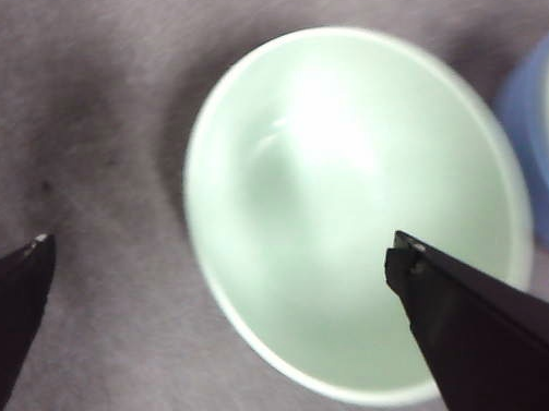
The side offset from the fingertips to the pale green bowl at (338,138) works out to 0.057 m to the right.
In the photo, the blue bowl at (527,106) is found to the right of the gripper.
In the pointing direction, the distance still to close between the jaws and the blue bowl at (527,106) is 0.104 m.
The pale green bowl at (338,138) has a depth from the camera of 0.244 m.
